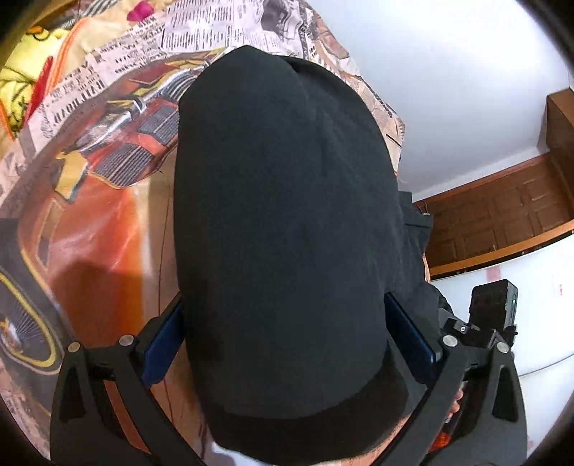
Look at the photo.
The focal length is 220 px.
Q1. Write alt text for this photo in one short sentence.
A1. A large bundle of black fabric between gripper jaws, with a colourful printed sheet behind it.

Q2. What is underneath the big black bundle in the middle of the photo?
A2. a colourful printed sheet

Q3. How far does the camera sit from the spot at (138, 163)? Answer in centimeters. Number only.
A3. 15

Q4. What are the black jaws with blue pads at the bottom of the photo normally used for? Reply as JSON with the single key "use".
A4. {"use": "gripping and picking up objects"}

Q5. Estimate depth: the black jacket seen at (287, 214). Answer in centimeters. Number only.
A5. 9

